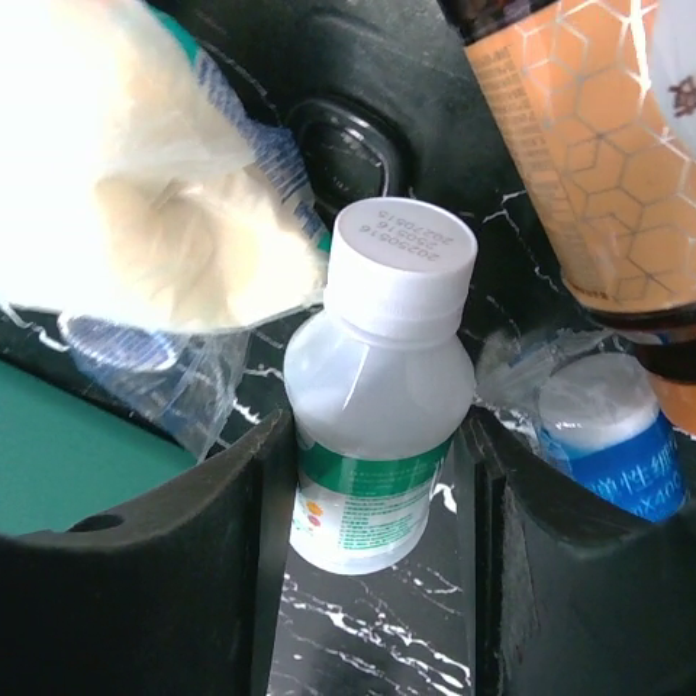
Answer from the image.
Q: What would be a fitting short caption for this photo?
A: Gripper around a small white bottle
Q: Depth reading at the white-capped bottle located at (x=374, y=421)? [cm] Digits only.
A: 12.0
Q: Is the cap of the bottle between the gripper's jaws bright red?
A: No, the cap is white.
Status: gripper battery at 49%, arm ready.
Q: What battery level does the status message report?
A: 49%
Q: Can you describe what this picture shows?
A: A black gripper is positioned around a white bottle with a green-banded label on a dark, white-veined surface, with a plastic-wrapped blue and white roll, an orange-labelled container and a pale bag nearby.
